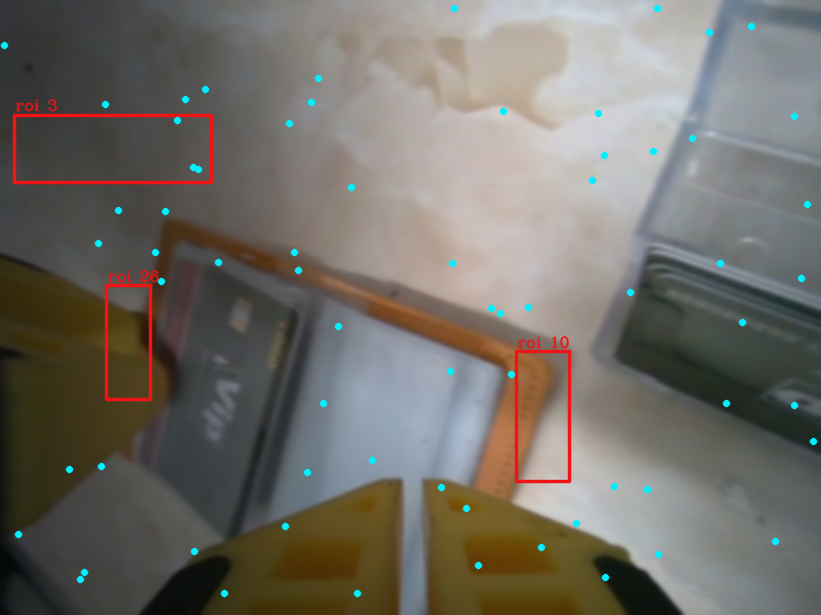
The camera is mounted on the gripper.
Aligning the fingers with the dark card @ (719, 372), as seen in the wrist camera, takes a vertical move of 19 millimeters up.
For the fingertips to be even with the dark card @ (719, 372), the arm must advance 14 millimeters.
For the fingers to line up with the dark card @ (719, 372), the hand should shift 60 millimeters right.
